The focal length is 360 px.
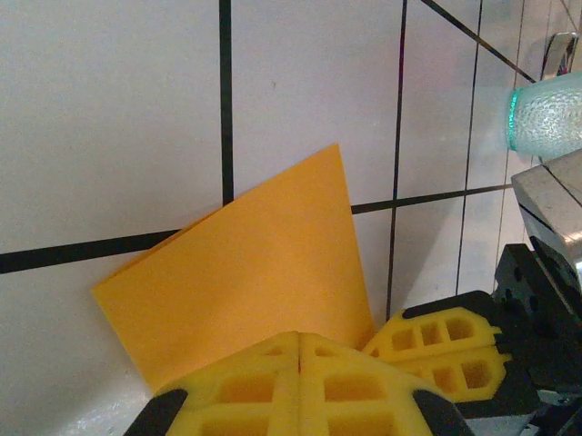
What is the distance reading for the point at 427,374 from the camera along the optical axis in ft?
0.46

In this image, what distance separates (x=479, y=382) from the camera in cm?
13.7

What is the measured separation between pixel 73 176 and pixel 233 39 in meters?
0.06

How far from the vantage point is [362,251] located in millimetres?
162

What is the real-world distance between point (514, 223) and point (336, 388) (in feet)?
1.19

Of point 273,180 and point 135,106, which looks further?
point 273,180

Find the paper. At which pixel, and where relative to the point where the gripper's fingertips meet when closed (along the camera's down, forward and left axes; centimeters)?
[245,272], offset (-1.8, 2.0, 1.5)

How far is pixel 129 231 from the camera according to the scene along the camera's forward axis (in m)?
0.09

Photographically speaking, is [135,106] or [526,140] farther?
[526,140]

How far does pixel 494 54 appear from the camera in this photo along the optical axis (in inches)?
10.21

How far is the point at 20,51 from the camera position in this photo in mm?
67

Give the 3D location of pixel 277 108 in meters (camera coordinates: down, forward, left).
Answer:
(-0.036, 0.115, 0.004)

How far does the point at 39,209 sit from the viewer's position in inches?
2.84

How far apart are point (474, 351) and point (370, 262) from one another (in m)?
0.05

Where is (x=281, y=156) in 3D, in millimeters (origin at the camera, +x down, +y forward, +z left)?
(-21, 119, 3)

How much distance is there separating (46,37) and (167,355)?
7.9 cm

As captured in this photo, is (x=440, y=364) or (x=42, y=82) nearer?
(x=42, y=82)

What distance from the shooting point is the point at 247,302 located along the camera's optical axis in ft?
0.38
